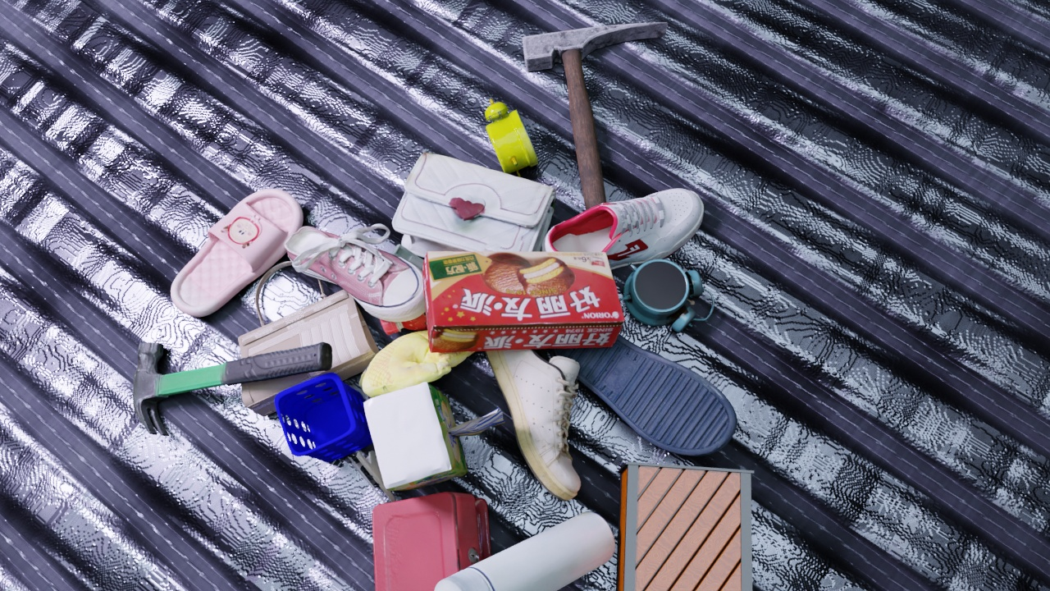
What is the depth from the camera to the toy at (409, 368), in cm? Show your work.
Opposite edges: (359, 381), (471, 352)
True size parallel to the image plane ~ 14.7 cm
Apparent size = sqrt((471 - 359)**2 + (381 - 352)**2) = 116 px
Focal length ~ 750 px
Depth = focal length * true size / apparent size = 750 * 14.7 / 116 = 95.0 cm
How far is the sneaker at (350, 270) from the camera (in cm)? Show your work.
Opposite edges: (291, 235), (425, 312)
True size parallel to the image plane ~ 20.4 cm
Apparent size = sqrt((425 - 291)**2 + (312 - 235)**2) = 155 px
Depth = focal length * true size / apparent size = 750 * 20.4 / 155 = 98.7 cm
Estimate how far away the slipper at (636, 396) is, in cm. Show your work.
Opposite edges: (572, 349), (710, 453)
True size parallel to the image plane ~ 22.2 cm
Apparent size = sqrt((710 - 572)**2 + (453 - 349)**2) = 173 px
Depth = focal length * true size / apparent size = 750 * 22.2 / 173 = 96.2 cm
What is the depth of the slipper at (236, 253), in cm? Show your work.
Opposite edges: (176, 306), (294, 198)
True size parallel to the image plane ~ 22.6 cm
Apparent size = sqrt((294 - 176)**2 + (306 - 198)**2) = 160 px
Depth = focal length * true size / apparent size = 750 * 22.6 / 160 = 105.9 cm
